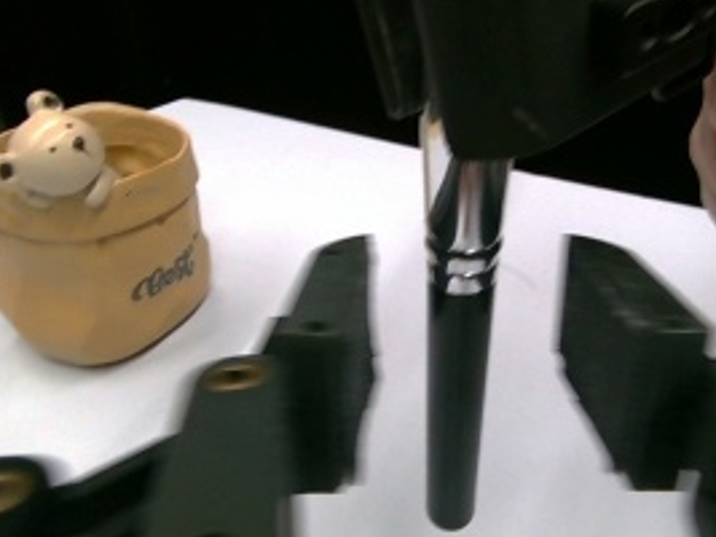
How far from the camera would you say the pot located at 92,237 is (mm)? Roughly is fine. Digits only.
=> 216
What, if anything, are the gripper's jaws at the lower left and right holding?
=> Nothing; the jaws are open.
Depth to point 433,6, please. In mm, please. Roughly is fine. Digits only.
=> 60
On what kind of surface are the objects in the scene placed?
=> The surface is a plain white tabletop with a dark background behind it.
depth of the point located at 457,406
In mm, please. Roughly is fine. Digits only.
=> 108
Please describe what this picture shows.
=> A black and silver cylindrical object appears upright between dark gripper jaws over a white surface, with a tan pot decorated with a small bear figure at the left.
